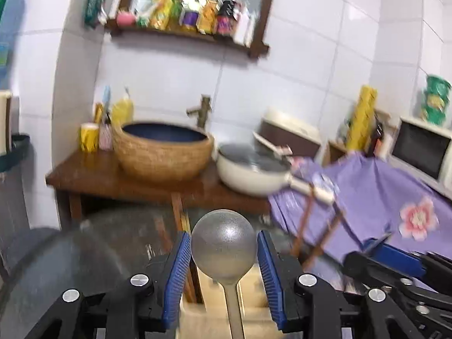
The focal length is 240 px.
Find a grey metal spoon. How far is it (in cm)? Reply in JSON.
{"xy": [224, 247], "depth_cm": 11.1}
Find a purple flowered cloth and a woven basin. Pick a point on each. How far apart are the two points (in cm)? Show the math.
Purple flowered cloth: pixel (378, 196), depth ~ 83.2 cm
Woven basin: pixel (153, 151), depth ~ 69.9 cm
Difference across the image ~ 87.2 cm
Depth difference = 83.2 - 69.9 = 13.3 cm
Total distance = sqrt(difference across the image**2 + depth difference**2) = sqrt(87.2**2 + 13.3**2) = 88.2 cm
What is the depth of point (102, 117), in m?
0.946
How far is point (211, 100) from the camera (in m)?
1.092
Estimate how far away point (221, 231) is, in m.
0.115
